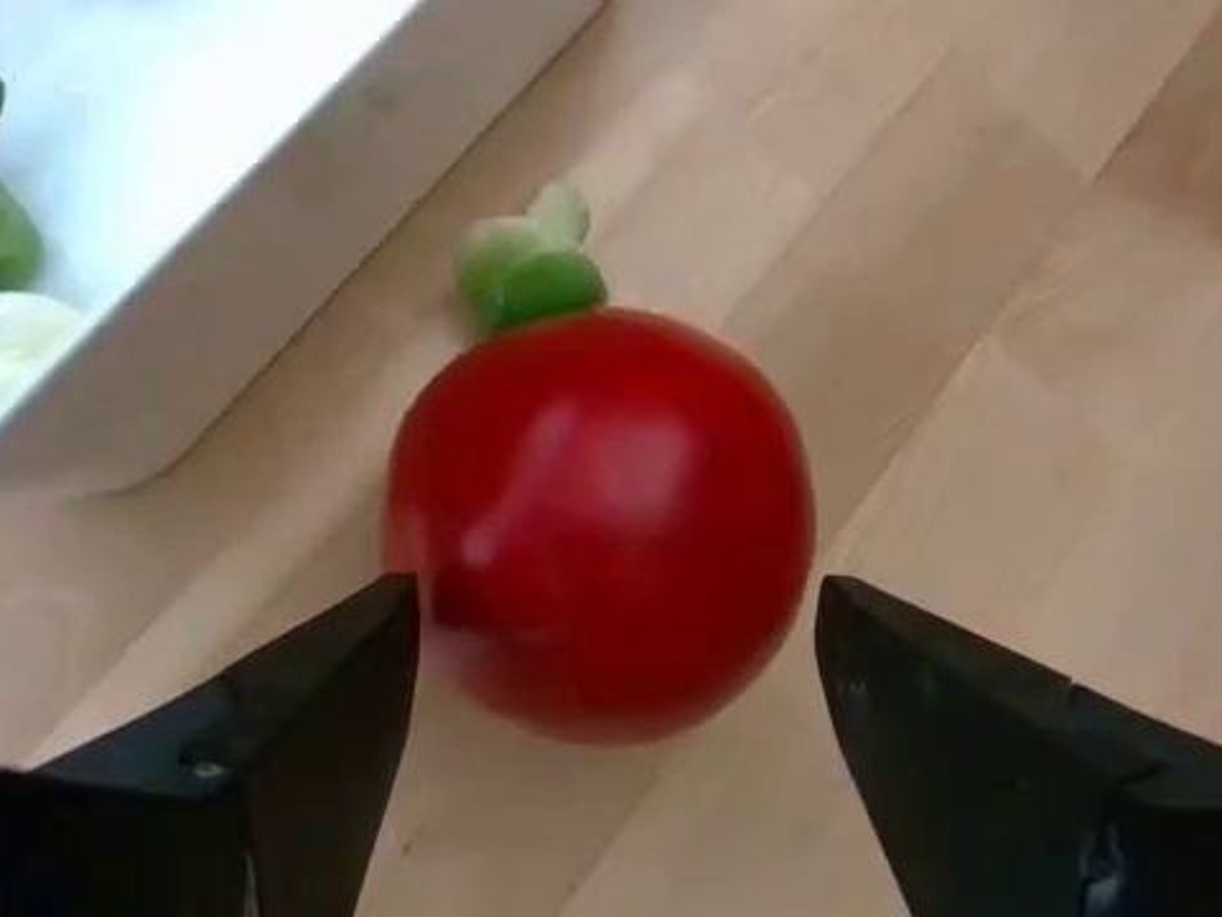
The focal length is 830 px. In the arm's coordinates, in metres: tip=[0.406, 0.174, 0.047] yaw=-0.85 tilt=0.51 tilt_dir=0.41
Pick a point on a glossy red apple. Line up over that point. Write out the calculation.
Glossy red apple: pixel (602, 518)
Where the gripper would land: (625, 611)
Error right in the image: about -0.004 m
Error up in the image: about 0.012 m
Image right, in the arm's axes = (cos(yaw), sin(yaw)) = (cos(-0.85), sin(-0.85)) = (0.660, -0.751)
Image up, in the arm's axes = (-sin(yaw), cos(yaw)) = (0.751, 0.660)
Move = error right * image right + error up * image up = -0.004 * (0.660, -0.751) + 0.012 * (0.751, 0.660) = (0.006, 0.011) m
Goal = tip + move = (0.406, 0.174) + (0.006, 0.011) = (0.412, 0.185) m
Length of the move = sqrt(0.006^2 + 0.011^2) = 0.013 m
Lined up before the move (within 0.02 m)? 0.013 < 0.02, so yes
